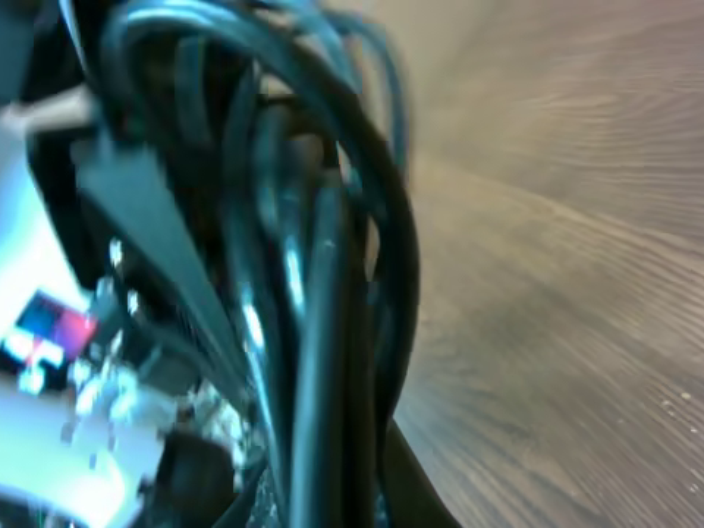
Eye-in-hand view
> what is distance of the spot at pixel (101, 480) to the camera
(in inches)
About 13.1 in.
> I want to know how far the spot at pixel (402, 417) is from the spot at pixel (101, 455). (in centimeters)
About 24.5 cm.
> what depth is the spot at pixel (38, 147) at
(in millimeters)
About 140 mm.
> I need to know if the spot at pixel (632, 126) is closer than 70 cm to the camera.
Yes.
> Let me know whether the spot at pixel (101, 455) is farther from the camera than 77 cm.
No.
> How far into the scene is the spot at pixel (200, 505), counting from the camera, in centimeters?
About 34.9 cm.
